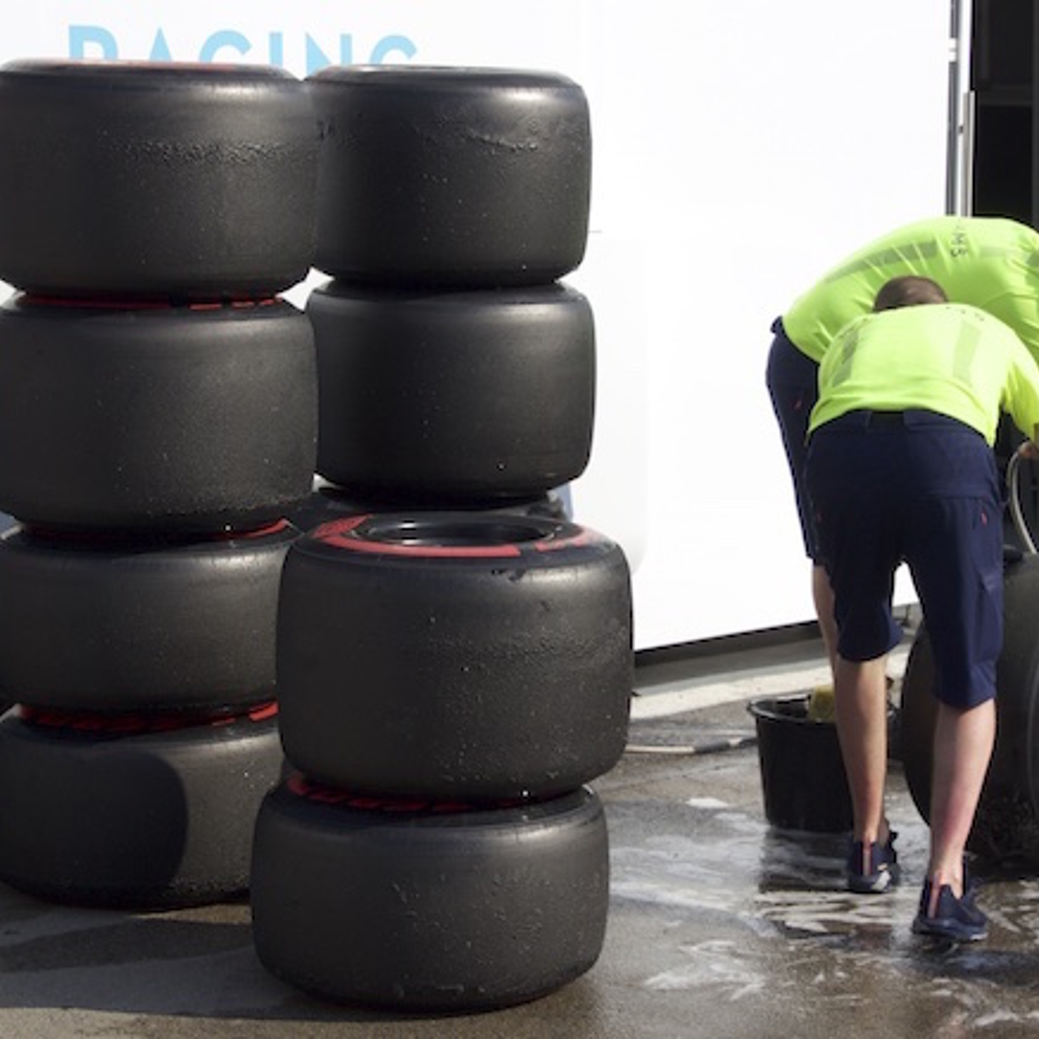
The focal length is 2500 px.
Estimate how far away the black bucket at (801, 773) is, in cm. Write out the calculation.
Edges: (790, 694), (811, 835)
Real size ≈ 38.2 cm
Apparent size = sqrt((811 - 790)^2 + (835 - 694)^2) = 143 px
Distance = focal length * real size / apparent size = 2500 * 38.2 / 143 = 667.8 cm
